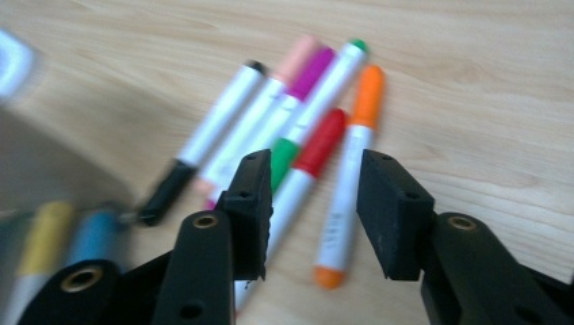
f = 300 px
1. Which one is farther, camera-wise: pixel (61, 81) or the red marker at (318, 145)? Use a full sentence.
For pixel (61, 81) versus the red marker at (318, 145), the deeper object is pixel (61, 81).
2. Give an estimate of the distance between the red marker at (318, 145) and the orange marker at (352, 168). Use a full sentence.
The orange marker at (352, 168) lies at a distance from the red marker at (318, 145) of about 2.4cm.
3. What is the Euclidean distance between pixel (286, 169) and pixel (363, 245)? Use a full sentence.
The distance of pixel (286, 169) from pixel (363, 245) is about 5.9cm.
4. How far does pixel (458, 39) lie from the point of view of this shot? Use a full sentence.
The scene depth at pixel (458, 39) is 19.4cm.
5. How long would a straight line from pixel (61, 81) to pixel (286, 283) be? Use a full sentence.
Pixel (61, 81) and pixel (286, 283) sit about 28.6cm from each other.
6. What's the camera depth reading for pixel (209, 114)? Use a full sentence.
Pixel (209, 114) sits 21.9cm from the camera.
7. I want to know how far pixel (458, 39) is from pixel (209, 114). Use a full sentence.
Going straight from pixel (458, 39) to pixel (209, 114) covers 17.9cm.
8. For this image, determine the depth of pixel (363, 245). Use a full sentence.
Pixel (363, 245) sits 15.7cm from the camera.
